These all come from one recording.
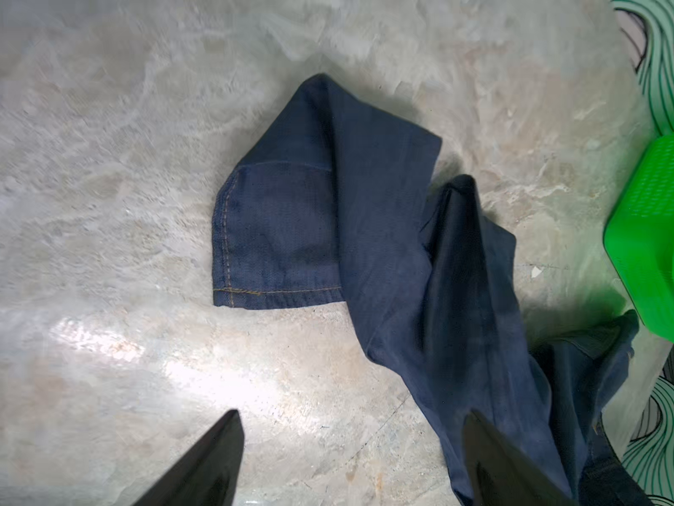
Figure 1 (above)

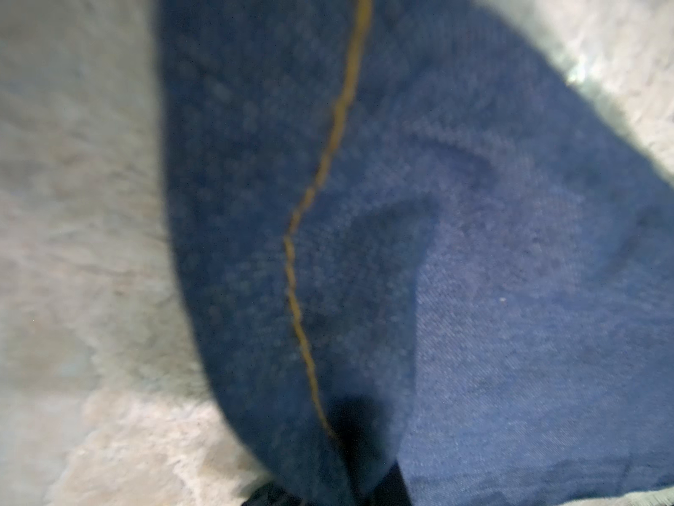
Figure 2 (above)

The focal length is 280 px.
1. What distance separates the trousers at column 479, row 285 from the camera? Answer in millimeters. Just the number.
73
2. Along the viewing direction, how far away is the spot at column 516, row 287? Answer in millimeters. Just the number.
75
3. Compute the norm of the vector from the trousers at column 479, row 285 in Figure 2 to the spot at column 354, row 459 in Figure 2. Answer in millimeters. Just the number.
52
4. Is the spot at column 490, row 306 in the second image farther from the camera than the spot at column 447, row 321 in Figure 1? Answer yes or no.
no
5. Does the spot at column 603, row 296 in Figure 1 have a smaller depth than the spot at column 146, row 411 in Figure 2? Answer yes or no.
no
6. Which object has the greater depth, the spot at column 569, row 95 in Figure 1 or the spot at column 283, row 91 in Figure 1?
spot at column 569, row 95 in Figure 1
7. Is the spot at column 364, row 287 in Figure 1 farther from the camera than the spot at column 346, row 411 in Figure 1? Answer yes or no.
no
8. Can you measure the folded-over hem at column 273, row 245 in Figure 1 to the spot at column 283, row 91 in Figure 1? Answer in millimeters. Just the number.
106
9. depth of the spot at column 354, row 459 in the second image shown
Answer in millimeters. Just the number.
69
